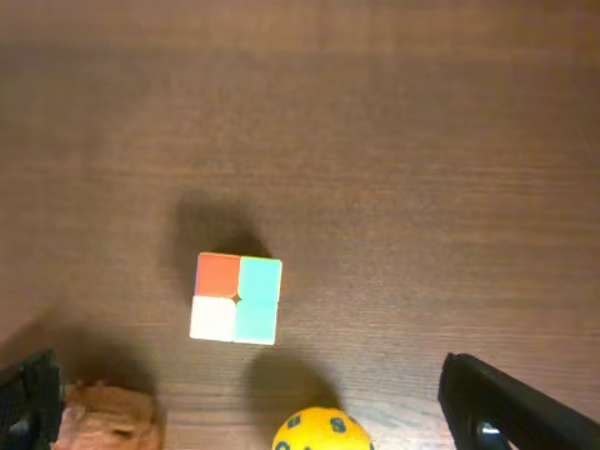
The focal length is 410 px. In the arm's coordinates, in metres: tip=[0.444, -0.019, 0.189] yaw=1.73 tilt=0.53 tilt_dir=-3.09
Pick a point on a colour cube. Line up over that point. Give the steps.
Colour cube: at (236, 295)
Going straight down, the gripper lands at: (241, 307)
Gap right in the picture ≈ -0.003 m
Gap up in the picture ≈ 0.008 m
Picture right, in the arm's axes = (cos(yaw), sin(yaw)) = (cos(1.73), sin(1.73)) = (-0.159, 0.987)
Picture up, in the arm's axes = (-sin(yaw), cos(yaw)) = (-0.987, -0.159)
Move = gap right · picture right + gap up · picture up = -0.003 · (-0.159, 0.987) + 0.008 · (-0.987, -0.159) = (-0.007, -0.004) m
New position = tip + move = (0.444, -0.019) + (-0.007, -0.004) = (0.437, -0.023) m
Distance to move = √((-0.007)² + (-0.004)²) = 0.008 m
Already lined up (within 0.02 m)? 0.008 < 0.02, so yes
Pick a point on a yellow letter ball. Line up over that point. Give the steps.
Yellow letter ball: at (319, 429)
Going straight down, the gripper lands at: (241, 307)
Gap right in the picture ≈ 0.047 m
Gap up in the picture ≈ -0.071 m
Picture right, in the arm's axes = (cos(yaw), sin(yaw)) = (cos(1.73), sin(1.73)) = (-0.159, 0.987)
Picture up, in the arm's axes = (-sin(yaw), cos(yaw)) = (-0.987, -0.159)
Move = gap right · picture right + gap up · picture up = 0.047 · (-0.159, 0.987) + (-0.071) · (-0.987, -0.159) = (0.063, 0.058) m
New position = tip + move = (0.444, -0.019) + (0.063, 0.058) = (0.507, 0.039) m
Distance to move = √(0.063² + 0.058²) = 0.086 m
Already lined up (within 0.02 m)? 0.086 ≥ 0.02, so no
